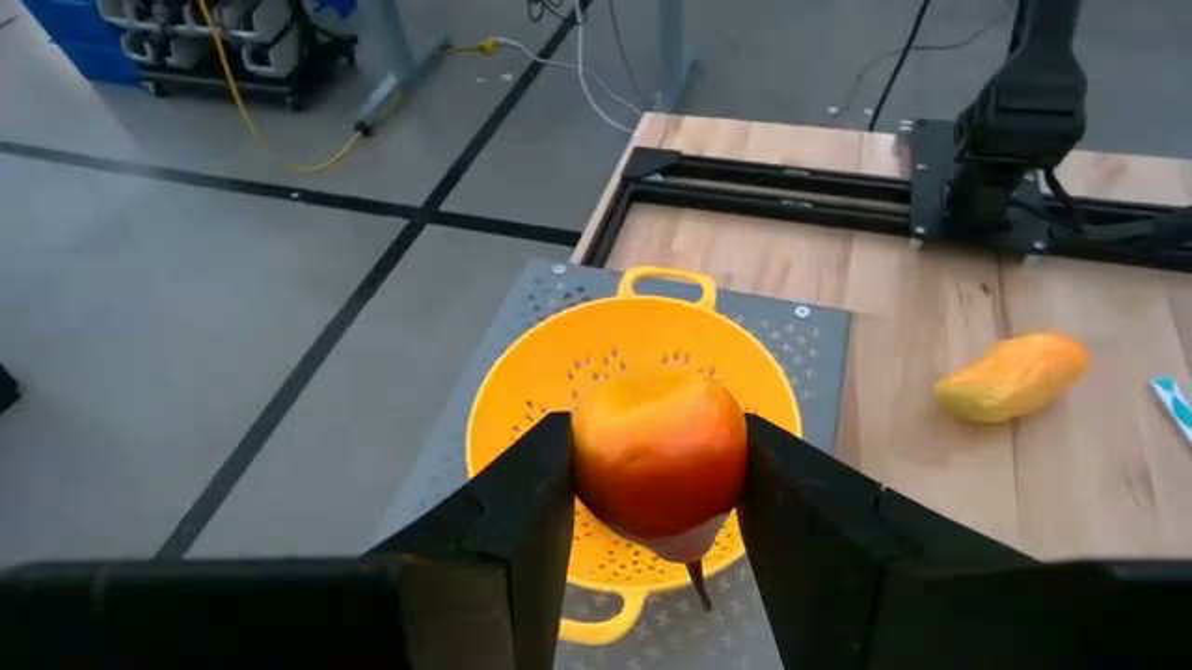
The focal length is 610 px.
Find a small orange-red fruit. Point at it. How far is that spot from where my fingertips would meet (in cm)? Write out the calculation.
Where the fingertips would meet: pixel (657, 445), depth ≈ 11.0 cm
Small orange-red fruit: pixel (656, 447), depth ≈ 8.6 cm
Forward = object depth - fingertip depth = 8.6 - 11.0 = -2.4 cm
Right of the fingertips ≈ -0.2 cm
Down from the fingertips ≈ -0.4 cm
Straight-line distance = √(forward² + right² + down²) = √((-2.4)² + (-0.2)² + (-0.4)²) = 2.4 cm
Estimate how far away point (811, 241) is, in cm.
64.2
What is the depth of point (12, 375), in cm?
180.4
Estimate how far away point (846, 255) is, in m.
0.624
